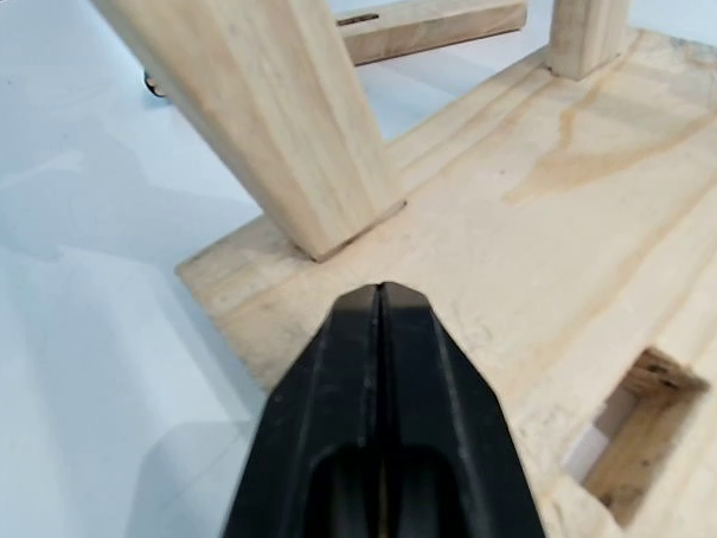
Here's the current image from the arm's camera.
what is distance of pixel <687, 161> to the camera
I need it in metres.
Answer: 0.13 metres
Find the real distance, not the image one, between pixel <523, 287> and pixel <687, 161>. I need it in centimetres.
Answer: 9 centimetres
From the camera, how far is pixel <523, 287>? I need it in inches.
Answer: 4 inches
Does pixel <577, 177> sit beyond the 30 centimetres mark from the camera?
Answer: No
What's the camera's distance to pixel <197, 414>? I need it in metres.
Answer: 0.11 metres
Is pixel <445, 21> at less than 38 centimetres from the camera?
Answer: Yes
